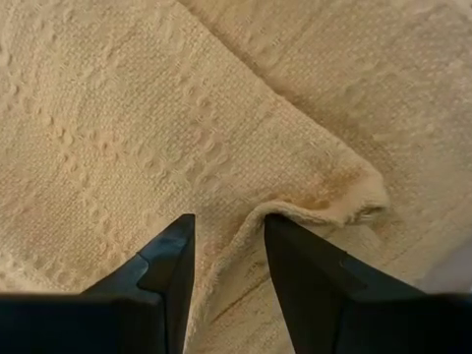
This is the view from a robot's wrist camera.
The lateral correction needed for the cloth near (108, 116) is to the left.
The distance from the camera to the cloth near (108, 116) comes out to 0.12 m.
